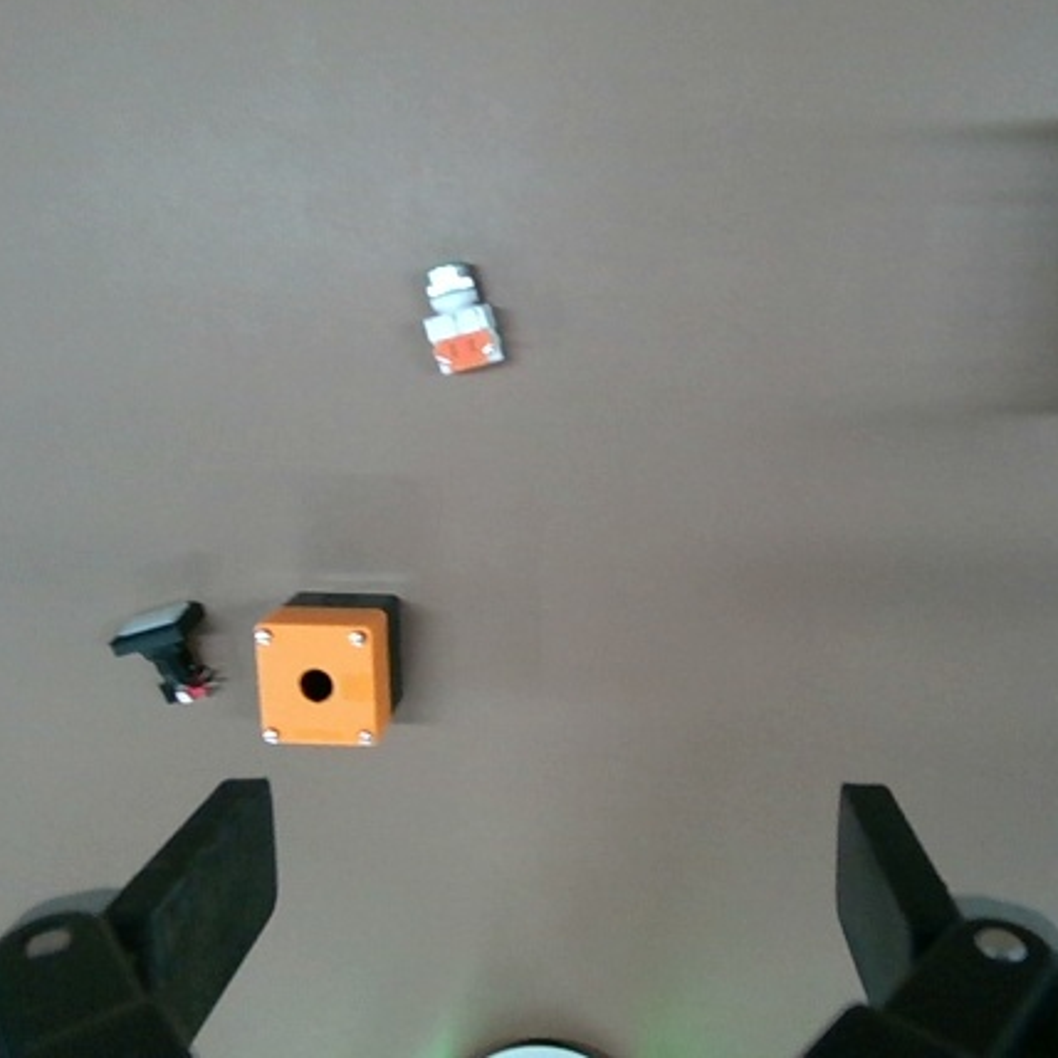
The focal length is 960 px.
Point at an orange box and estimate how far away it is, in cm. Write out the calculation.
Location: (330, 668)
Endpoints: (255, 671), (396, 671)
Span in pixels = 396 - 255 = 141 px
Physical span ≈ 8.4 cm
Distance from the camera = focal length * physical span / span in pixels = 960 * 8.4 / 141 = 57.2 cm
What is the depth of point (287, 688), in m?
0.58
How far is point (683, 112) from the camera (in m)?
0.56
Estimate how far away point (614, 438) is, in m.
0.60
